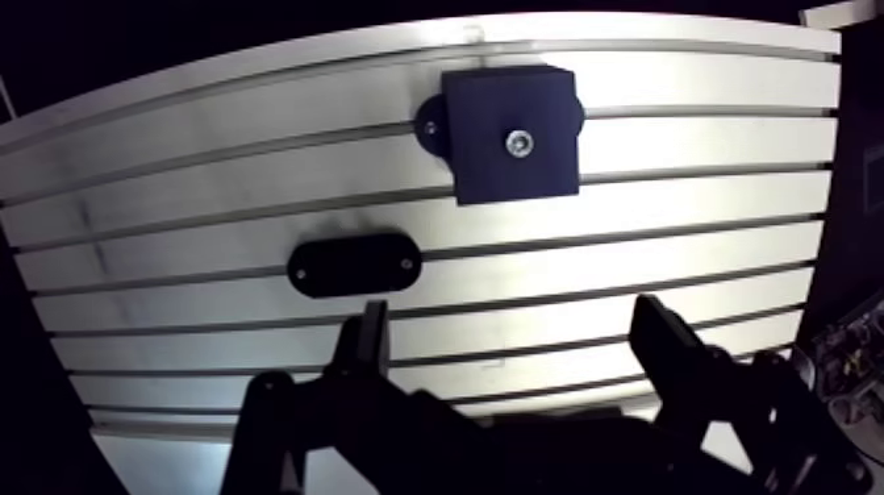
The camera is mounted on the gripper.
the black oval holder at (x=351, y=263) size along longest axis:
10.5 cm.
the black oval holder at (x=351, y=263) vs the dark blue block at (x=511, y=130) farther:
The black oval holder.
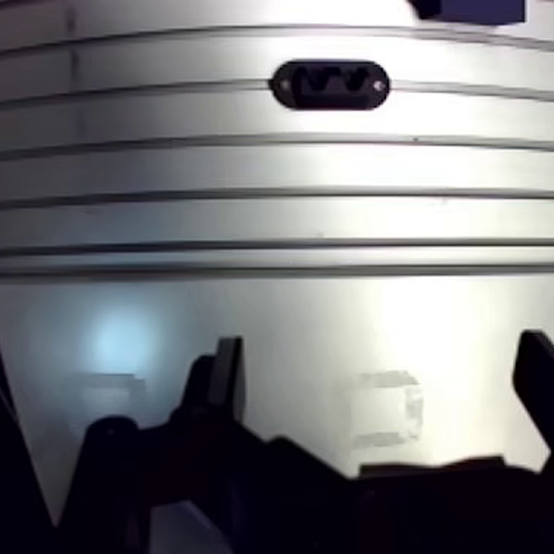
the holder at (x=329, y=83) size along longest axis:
10.7 cm.
